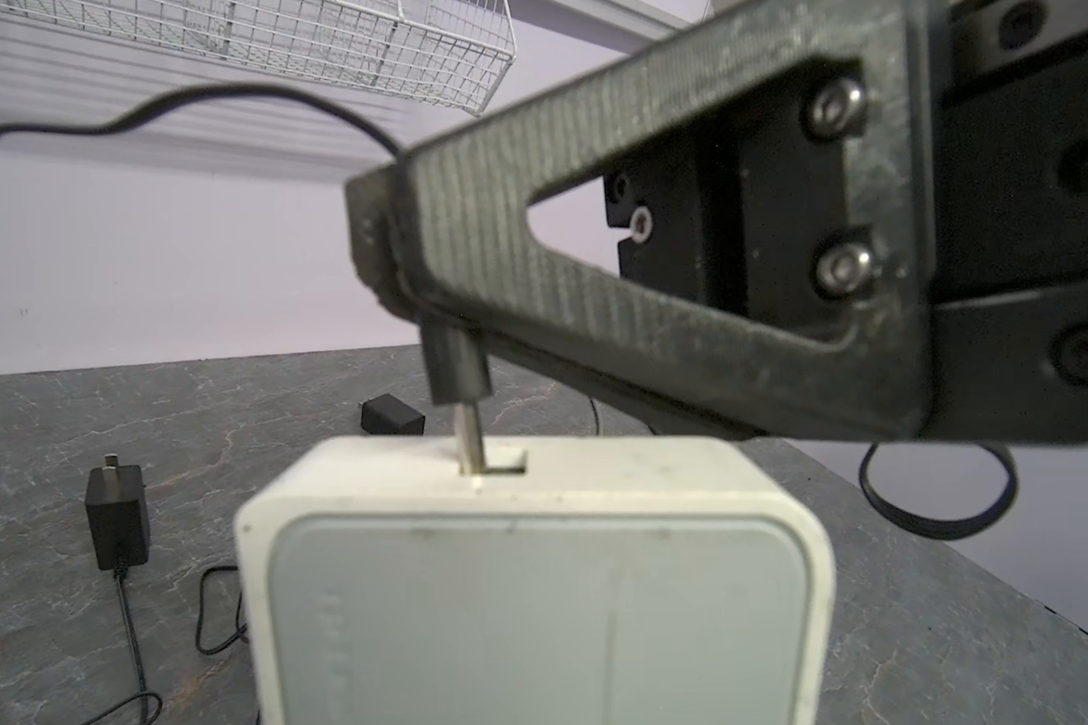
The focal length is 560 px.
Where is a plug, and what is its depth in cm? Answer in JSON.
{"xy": [118, 510], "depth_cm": 32.8}
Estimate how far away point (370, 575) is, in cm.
6.4
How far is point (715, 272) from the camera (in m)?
0.101
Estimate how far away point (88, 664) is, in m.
0.294
